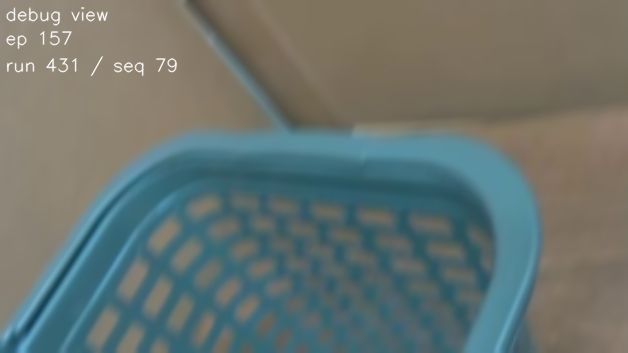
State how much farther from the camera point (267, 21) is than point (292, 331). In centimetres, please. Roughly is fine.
about 24 centimetres
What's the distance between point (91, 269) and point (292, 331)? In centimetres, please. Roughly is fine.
about 17 centimetres
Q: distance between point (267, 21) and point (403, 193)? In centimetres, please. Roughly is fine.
about 48 centimetres
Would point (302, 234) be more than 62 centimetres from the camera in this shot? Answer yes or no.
no
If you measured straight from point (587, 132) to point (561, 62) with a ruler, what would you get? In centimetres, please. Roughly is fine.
about 7 centimetres
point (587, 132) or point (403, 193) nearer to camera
point (403, 193)
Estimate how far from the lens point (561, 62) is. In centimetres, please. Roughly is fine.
about 64 centimetres
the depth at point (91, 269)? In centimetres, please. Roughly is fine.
about 44 centimetres
